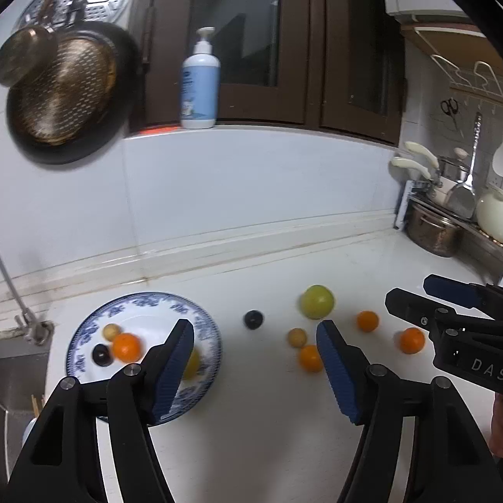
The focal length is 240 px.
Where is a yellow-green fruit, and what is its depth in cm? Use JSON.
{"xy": [316, 301], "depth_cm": 33.0}
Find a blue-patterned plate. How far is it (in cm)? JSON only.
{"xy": [149, 315], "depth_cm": 32.9}
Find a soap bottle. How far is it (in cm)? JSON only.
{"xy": [200, 69], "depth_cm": 27.2}
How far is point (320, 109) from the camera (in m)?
0.460
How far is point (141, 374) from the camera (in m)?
0.071
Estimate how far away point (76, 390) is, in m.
0.058
